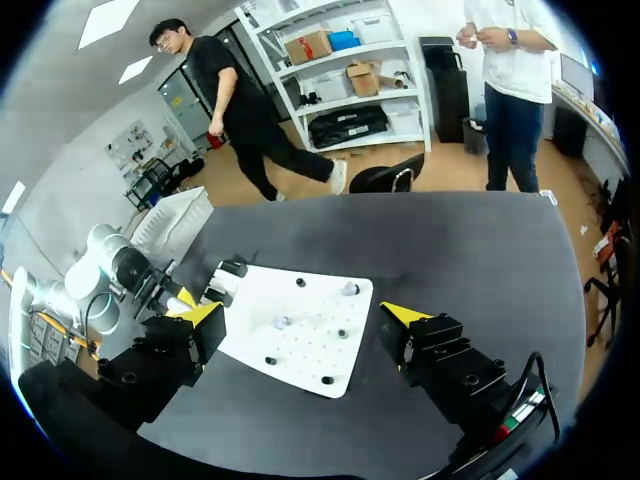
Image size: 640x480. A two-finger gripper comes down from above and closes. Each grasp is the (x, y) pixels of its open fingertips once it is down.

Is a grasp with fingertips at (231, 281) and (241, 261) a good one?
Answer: Yes

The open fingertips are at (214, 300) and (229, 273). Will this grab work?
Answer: No

